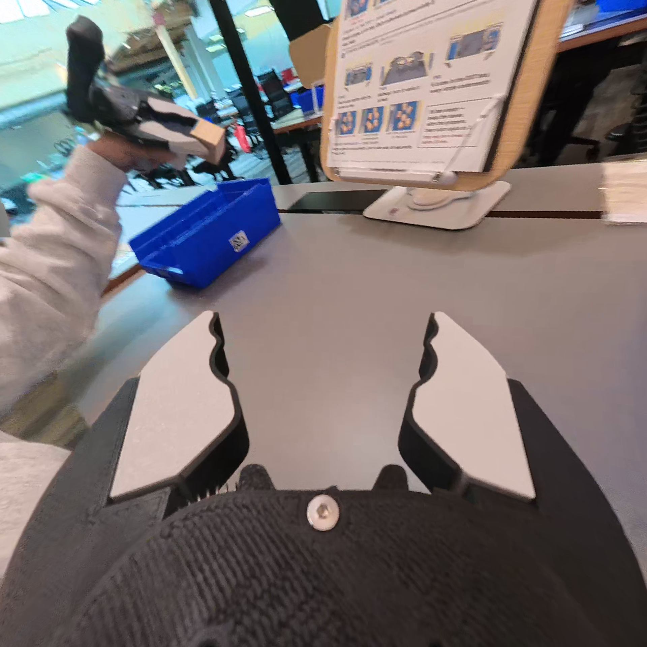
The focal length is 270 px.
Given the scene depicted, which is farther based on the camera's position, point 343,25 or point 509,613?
point 343,25

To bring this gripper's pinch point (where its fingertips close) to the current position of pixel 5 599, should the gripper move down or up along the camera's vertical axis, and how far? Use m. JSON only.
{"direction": "down", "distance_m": 0.051}

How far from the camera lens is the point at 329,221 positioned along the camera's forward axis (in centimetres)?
59.9

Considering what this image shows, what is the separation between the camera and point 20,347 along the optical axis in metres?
0.360

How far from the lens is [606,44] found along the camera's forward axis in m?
1.016

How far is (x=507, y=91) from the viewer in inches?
11.46

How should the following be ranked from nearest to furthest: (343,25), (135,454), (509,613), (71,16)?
(509,613), (135,454), (343,25), (71,16)

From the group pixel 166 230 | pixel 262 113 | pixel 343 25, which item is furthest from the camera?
pixel 262 113

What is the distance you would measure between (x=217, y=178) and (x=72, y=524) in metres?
4.556

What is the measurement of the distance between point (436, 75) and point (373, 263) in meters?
0.242

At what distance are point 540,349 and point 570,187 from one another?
1.104 feet

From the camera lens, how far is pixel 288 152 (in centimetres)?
458.0

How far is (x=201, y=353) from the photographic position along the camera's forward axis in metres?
0.095

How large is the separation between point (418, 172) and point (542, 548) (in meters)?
0.411

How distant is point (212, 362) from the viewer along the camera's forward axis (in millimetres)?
91

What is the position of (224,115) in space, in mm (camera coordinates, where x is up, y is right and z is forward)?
(3479, -1656, 4546)

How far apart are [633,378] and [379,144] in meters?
0.411

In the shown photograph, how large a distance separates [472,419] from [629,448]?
0.737 feet

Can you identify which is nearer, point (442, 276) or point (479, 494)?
point (479, 494)

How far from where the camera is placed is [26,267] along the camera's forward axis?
0.366 m

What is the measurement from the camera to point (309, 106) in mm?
2054

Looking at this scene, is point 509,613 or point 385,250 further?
point 385,250

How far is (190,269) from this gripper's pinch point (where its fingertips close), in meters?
0.455

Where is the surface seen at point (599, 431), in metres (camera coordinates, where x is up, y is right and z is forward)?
(-0.081, 0.208, 0.204)

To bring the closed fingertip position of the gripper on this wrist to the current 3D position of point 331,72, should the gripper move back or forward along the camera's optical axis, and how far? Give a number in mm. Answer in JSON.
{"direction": "forward", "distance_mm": 310}

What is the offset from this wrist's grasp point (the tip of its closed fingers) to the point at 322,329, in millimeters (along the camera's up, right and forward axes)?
(-15, -1, 225)

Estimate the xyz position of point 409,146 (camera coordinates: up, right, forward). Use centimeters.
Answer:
(25.0, 12.2, 38.2)
